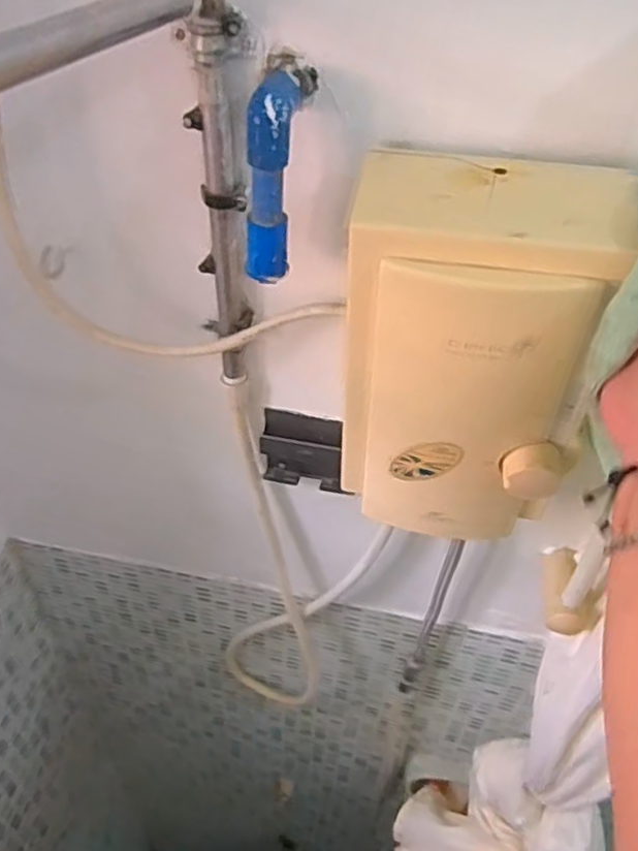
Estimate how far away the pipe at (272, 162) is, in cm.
44.6
